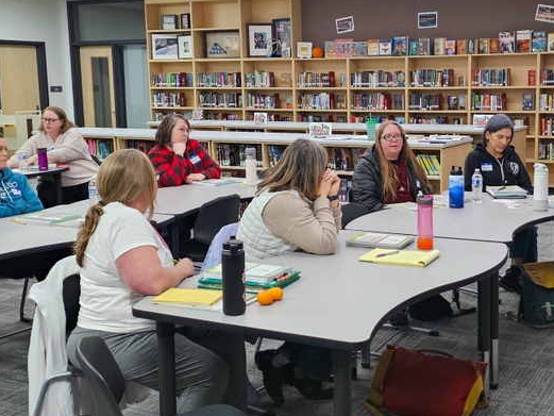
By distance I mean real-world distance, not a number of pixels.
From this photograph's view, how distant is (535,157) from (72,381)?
766cm

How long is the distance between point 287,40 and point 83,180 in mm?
5268

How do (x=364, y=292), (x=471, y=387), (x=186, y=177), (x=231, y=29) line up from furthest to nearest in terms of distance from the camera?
(x=231, y=29) → (x=186, y=177) → (x=471, y=387) → (x=364, y=292)

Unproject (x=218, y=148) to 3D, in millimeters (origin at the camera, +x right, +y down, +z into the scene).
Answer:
(-561, -573, 7024)

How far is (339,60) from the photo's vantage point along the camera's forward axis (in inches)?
405

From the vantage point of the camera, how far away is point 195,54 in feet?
36.8

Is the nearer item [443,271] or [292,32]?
[443,271]

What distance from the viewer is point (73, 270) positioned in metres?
2.59

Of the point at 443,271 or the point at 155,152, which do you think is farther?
the point at 155,152

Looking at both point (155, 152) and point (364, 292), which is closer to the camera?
point (364, 292)

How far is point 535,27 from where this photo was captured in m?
8.99

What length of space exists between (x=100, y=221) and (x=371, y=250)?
1096 millimetres

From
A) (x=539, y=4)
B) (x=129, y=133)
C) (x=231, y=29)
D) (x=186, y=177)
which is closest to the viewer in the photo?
(x=186, y=177)

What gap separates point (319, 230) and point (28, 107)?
1073 cm

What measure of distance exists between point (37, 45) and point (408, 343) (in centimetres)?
1043

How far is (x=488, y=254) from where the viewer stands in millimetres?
2837

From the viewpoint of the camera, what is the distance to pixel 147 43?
1160 centimetres

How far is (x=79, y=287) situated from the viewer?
2618 millimetres

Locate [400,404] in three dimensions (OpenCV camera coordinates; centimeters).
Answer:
(50, 80, 293)

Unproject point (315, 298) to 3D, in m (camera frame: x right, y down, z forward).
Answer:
(0.12, 0.29, 2.32)

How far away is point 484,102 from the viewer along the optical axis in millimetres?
9315

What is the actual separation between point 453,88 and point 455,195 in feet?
19.3

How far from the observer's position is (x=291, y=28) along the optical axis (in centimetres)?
1035
